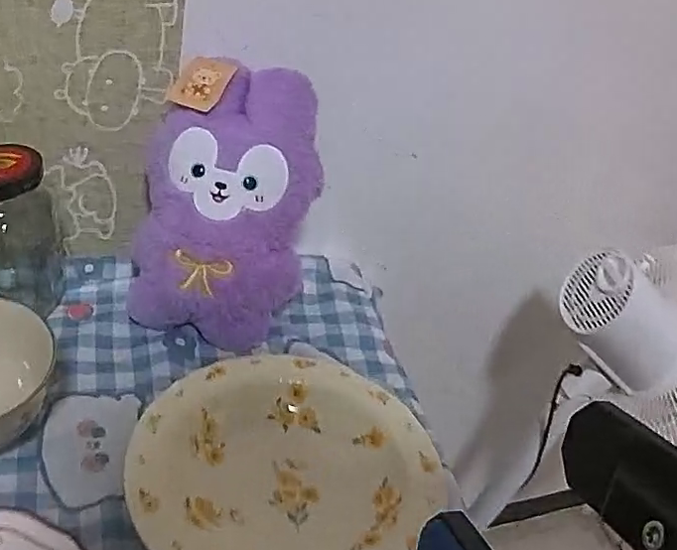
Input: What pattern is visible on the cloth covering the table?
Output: The cloth has a blue and white checkered pattern with cartoon-like figures on it.
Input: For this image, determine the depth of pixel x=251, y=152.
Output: around 440 mm
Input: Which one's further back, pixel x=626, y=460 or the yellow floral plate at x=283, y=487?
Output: the yellow floral plate at x=283, y=487
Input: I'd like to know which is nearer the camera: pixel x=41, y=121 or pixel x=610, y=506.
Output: pixel x=610, y=506
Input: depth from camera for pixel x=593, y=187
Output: around 689 mm
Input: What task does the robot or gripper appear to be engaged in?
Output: Handling tableware on a table
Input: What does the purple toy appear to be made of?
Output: The purple toy appears to be made of soft, plush fabric.
